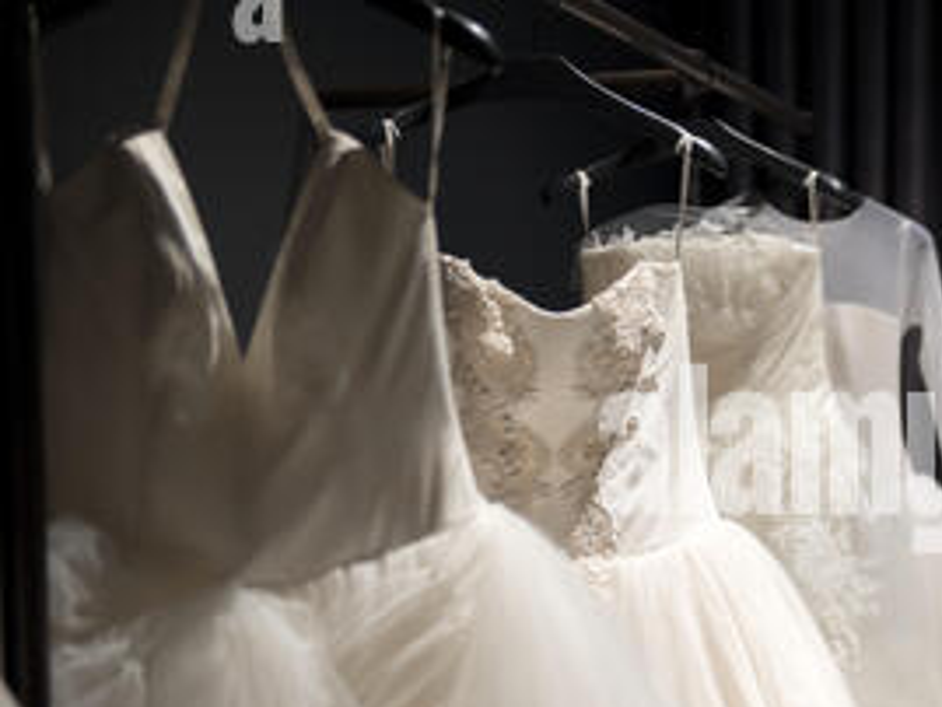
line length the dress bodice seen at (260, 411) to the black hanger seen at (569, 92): 2 feet
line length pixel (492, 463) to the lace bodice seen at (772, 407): 2 feet
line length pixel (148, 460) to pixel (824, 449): 4 feet
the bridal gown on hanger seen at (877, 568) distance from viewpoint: 10 feet
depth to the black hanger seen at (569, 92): 9 feet
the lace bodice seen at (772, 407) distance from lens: 10 feet
